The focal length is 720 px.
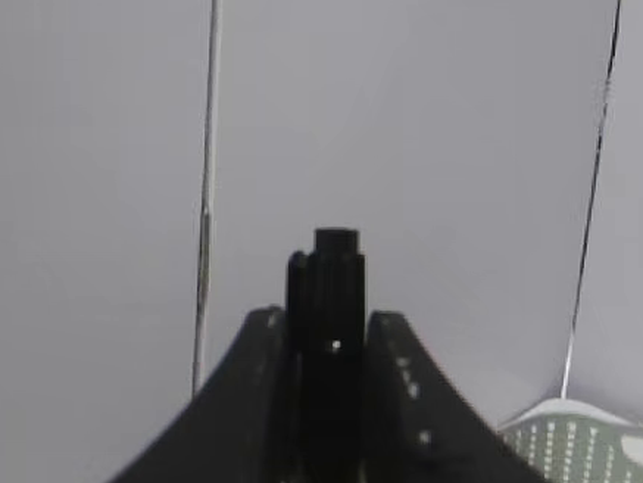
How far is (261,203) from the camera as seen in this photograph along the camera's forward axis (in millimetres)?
344

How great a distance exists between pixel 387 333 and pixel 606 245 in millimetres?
607

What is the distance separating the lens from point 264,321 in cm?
11.3

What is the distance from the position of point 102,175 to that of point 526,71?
345mm

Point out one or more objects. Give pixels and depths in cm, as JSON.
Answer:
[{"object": "black pen", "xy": [331, 398], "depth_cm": 11.1}]

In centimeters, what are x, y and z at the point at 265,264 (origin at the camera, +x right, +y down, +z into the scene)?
(-2.7, 1.1, 35.4)

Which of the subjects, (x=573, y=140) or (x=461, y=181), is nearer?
(x=461, y=181)

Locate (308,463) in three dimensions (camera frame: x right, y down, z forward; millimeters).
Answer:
(-2, 33, 114)

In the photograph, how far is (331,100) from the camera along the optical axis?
0.369m

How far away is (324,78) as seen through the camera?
0.361m

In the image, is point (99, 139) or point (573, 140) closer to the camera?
point (99, 139)

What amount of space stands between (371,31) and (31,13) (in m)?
0.189

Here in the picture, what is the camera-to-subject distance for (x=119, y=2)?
0.883ft

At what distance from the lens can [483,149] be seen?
0.492 meters

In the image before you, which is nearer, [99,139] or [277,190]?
[99,139]

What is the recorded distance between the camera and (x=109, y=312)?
296 millimetres

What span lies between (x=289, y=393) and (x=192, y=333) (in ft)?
0.755

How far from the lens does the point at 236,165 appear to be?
1.079ft
